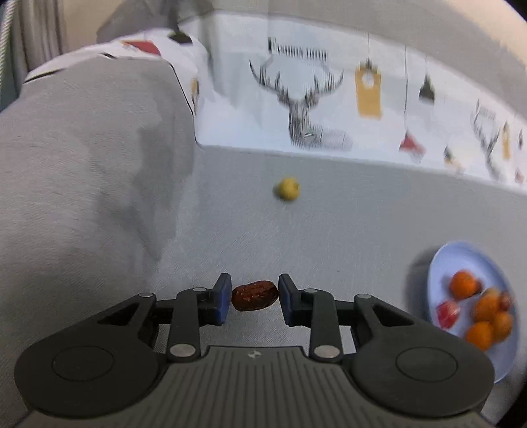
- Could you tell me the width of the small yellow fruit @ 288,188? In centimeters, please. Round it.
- 3 cm.
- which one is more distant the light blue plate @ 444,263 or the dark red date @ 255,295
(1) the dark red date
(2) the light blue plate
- 2
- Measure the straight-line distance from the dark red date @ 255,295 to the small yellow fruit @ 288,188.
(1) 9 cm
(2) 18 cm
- 2
